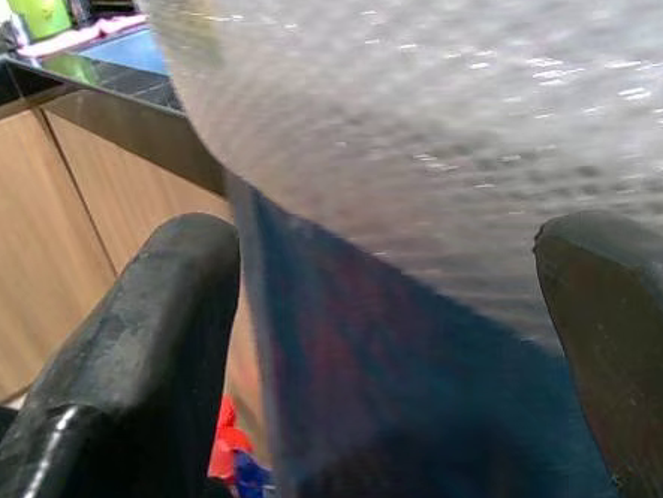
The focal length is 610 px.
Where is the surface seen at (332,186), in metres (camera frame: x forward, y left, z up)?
(0.204, 0.000, 0.021)

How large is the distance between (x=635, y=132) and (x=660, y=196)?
1.4cm

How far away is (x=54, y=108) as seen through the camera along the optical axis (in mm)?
1085

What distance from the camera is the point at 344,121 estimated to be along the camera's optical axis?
17.7 cm

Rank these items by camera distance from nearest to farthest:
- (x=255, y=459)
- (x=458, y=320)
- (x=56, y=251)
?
(x=458, y=320) < (x=255, y=459) < (x=56, y=251)

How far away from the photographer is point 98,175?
3.385 feet

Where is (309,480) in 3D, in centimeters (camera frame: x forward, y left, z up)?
(35.3, 1.3, -13.6)

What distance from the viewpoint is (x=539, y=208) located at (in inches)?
5.49

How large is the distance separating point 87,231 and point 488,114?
128.2 centimetres

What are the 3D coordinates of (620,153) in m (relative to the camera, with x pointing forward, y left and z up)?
(0.117, -0.055, 0.018)

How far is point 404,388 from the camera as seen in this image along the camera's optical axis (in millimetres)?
240

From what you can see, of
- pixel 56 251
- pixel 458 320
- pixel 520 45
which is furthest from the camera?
pixel 56 251

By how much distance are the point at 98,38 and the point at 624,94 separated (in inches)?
50.98

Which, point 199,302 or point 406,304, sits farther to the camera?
point 406,304

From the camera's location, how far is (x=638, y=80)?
107 millimetres

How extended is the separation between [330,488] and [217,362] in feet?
0.91

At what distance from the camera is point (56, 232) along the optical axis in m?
1.30

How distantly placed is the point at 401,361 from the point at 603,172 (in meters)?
0.13

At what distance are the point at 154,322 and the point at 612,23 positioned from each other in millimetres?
91

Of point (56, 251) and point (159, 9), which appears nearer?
point (159, 9)

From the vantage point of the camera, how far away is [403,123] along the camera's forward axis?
15.8cm

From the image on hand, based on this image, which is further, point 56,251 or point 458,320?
point 56,251

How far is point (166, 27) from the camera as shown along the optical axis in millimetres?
259
